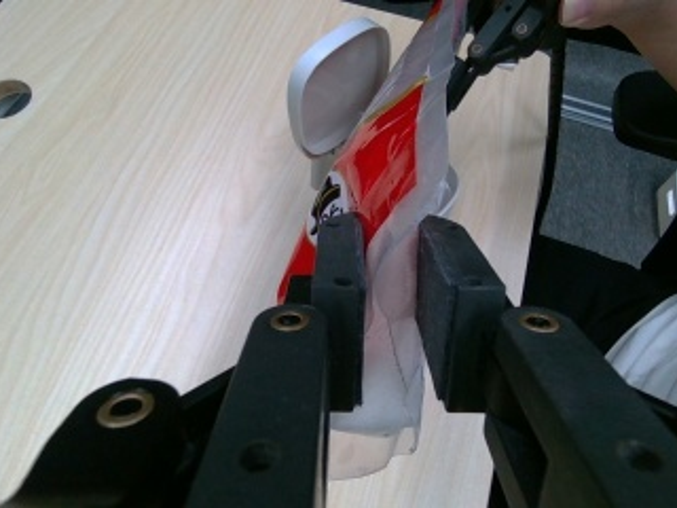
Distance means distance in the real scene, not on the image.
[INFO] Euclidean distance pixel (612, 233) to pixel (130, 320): 109.1 cm
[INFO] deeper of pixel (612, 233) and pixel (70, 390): pixel (612, 233)
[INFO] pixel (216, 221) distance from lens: 40.1 cm
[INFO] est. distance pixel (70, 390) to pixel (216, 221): 16.7 cm
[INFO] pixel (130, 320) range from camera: 36.3 cm
